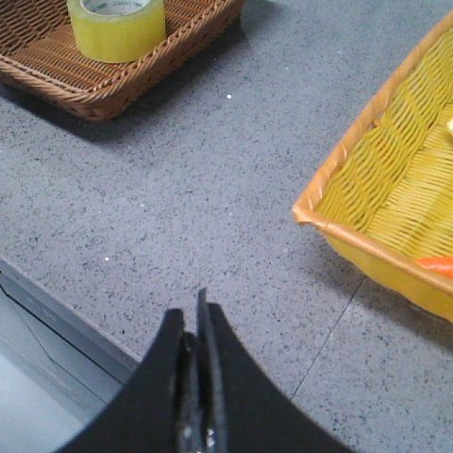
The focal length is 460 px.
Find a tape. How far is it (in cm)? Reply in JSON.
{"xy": [114, 30], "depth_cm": 50.6}
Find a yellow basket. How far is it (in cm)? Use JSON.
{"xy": [399, 195], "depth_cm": 39.1}
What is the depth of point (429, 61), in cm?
43.9
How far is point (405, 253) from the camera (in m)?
0.355
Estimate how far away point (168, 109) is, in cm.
49.9
